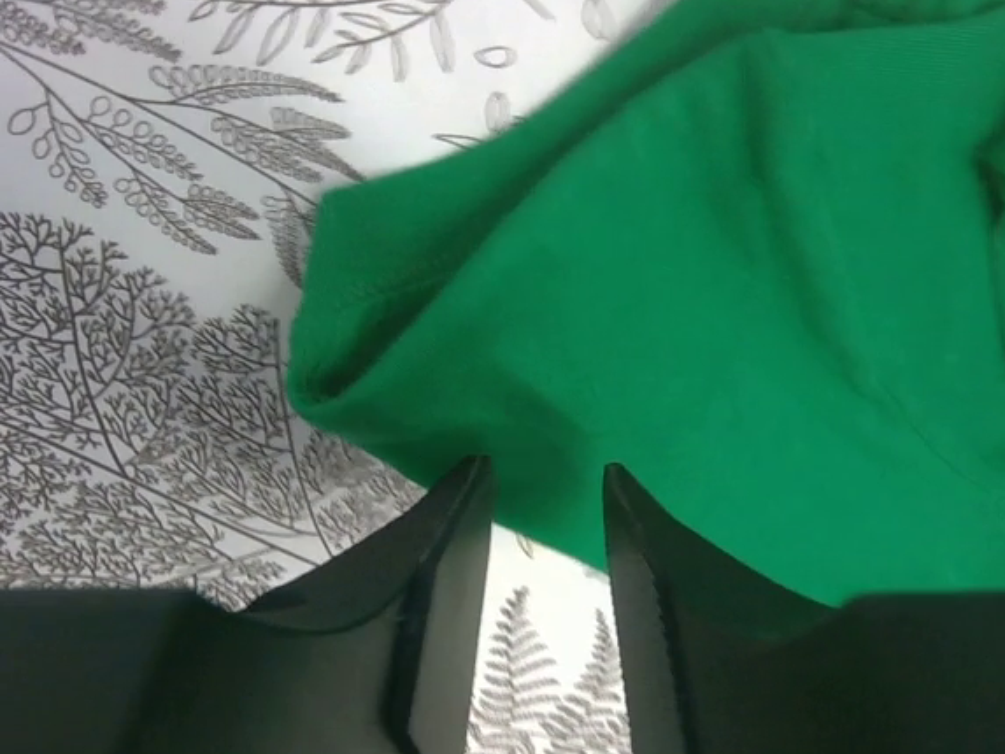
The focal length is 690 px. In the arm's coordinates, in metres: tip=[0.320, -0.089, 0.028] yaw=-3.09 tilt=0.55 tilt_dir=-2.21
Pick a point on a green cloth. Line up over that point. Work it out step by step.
Green cloth: pixel (793, 265)
Going straight down, the gripper lands at: (525, 454)
Offset right in the image ~ 0.060 m
Offset up in the image ~ 0.041 m
Image right, in the arm's axes = (cos(yaw), sin(yaw)) = (cos(-3.09), sin(-3.09)) = (-0.999, -0.052)
Image up, in the arm's axes = (-sin(yaw), cos(yaw)) = (0.052, -0.999)
Move = offset right * image right + offset up * image up = 0.060 * (-0.999, -0.052) + 0.041 * (0.052, -0.999) = (-0.058, -0.044) m
Target = tip + move = (0.320, -0.089) + (-0.058, -0.044) = (0.262, -0.133) m
Distance to move = sqrt((-0.058)**2 + (-0.044)**2) = 0.073 m
Already lined up (within 0.02 m)? 0.073 >= 0.02, so no
